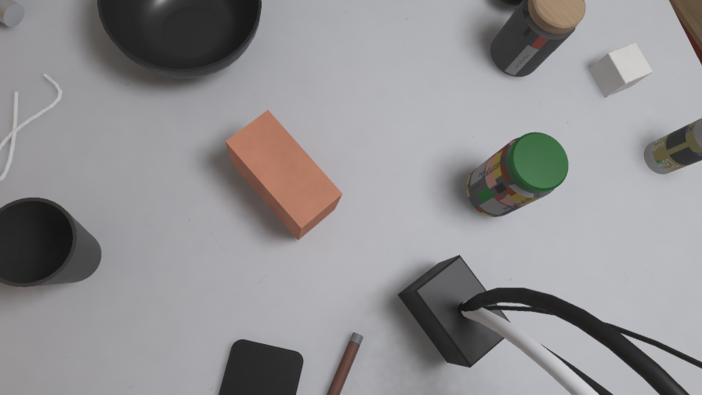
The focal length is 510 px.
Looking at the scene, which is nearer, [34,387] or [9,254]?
[9,254]

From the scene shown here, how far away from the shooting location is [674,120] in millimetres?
648

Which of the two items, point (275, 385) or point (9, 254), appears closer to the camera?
point (9, 254)

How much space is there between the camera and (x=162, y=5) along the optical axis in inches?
22.86

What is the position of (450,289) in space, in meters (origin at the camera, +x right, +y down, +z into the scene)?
(0.093, 0.087, 0.484)

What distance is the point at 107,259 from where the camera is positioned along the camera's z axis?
51.5cm

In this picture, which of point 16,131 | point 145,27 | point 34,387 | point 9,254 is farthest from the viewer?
point 145,27

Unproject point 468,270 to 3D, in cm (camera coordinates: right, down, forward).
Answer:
(11.2, 7.0, 49.1)

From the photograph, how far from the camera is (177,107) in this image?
0.562m

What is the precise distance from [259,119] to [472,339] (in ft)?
0.948

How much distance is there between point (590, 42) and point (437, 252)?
346mm

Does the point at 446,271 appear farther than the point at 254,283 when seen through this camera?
No

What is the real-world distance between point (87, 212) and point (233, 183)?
14.8 centimetres

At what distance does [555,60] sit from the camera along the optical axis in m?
0.644

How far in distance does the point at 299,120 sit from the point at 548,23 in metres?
0.279

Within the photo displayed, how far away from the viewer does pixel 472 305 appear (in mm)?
445

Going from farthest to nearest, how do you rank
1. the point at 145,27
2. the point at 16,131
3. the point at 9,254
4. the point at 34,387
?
the point at 145,27
the point at 16,131
the point at 34,387
the point at 9,254

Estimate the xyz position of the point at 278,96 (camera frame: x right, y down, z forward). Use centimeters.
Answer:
(-8.2, -11.4, 58.1)

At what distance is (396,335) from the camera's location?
1.760 ft

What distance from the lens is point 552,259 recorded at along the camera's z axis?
1.904ft

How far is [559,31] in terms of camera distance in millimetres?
532

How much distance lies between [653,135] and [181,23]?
58.2cm

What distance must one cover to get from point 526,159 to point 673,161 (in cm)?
23.9
